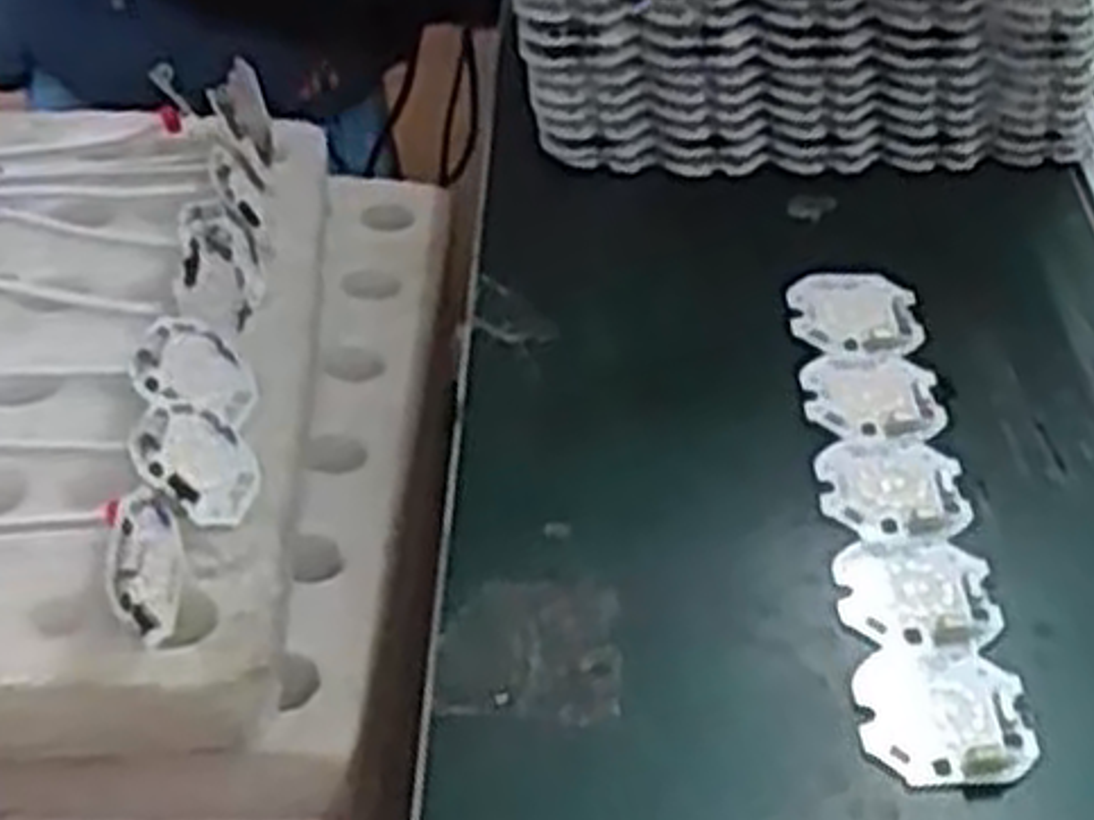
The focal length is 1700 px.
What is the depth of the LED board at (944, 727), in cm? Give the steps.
Endpoints: (857, 732), (1035, 732)
Real size ≈ 4.9 cm
Apparent size = 1035 - 857 = 178 px
Depth = focal length * real size / apparent size = 1700 * 4.9 / 178 = 46.8 cm
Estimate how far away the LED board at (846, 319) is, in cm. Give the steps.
Endpoints: (790, 323), (923, 326)
Real size ≈ 4.9 cm
Apparent size = sqrt((923 - 790)^2 + (326 - 323)^2) = 133 px
Depth = focal length * real size / apparent size = 1700 * 4.9 / 133 = 62.6 cm
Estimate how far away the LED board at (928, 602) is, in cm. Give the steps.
Endpoints: (837, 608), (1000, 608)
Real size ≈ 4.8 cm
Apparent size = 1000 - 837 = 163 px
Depth = focal length * real size / apparent size = 1700 * 4.8 / 163 = 50.1 cm
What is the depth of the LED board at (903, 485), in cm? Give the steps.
Endpoints: (819, 503), (970, 503)
Real size ≈ 4.8 cm
Apparent size = 970 - 819 = 151 px
Depth = focal length * real size / apparent size = 1700 * 4.8 / 151 = 54.0 cm
